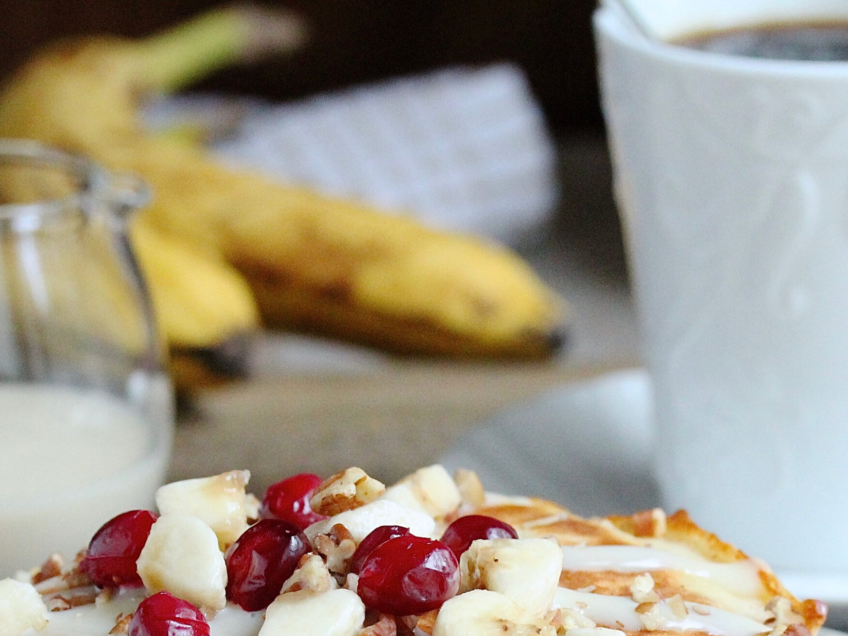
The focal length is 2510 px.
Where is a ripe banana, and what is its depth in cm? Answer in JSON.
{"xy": [284, 219], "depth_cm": 86.9}
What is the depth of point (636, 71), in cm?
53.5
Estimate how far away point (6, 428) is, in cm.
56.7
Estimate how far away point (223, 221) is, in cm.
87.3
